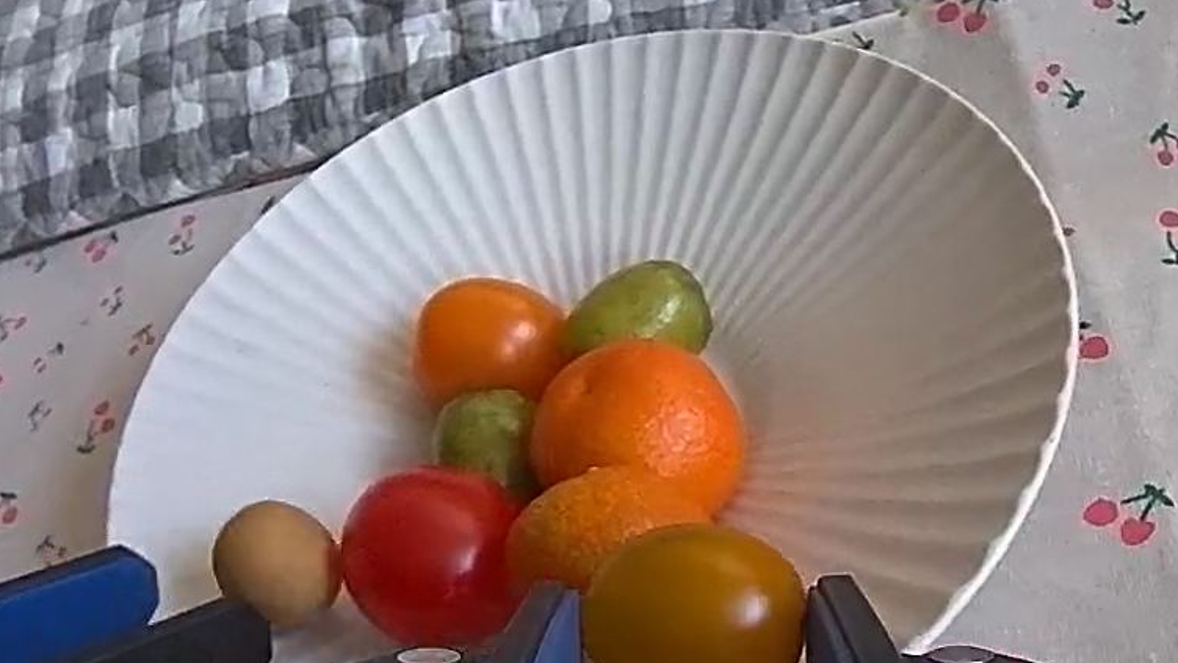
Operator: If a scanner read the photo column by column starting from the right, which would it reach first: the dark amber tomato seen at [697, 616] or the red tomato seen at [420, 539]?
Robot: The dark amber tomato.
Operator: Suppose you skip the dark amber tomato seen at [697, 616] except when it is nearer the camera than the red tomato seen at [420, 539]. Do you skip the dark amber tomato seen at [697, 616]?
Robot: No.
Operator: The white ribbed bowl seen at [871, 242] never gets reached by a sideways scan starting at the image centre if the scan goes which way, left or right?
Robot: Left.
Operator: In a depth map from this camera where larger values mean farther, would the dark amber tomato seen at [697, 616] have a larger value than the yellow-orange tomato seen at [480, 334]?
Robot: No.
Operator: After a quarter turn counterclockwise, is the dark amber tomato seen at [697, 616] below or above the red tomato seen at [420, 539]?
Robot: Above.
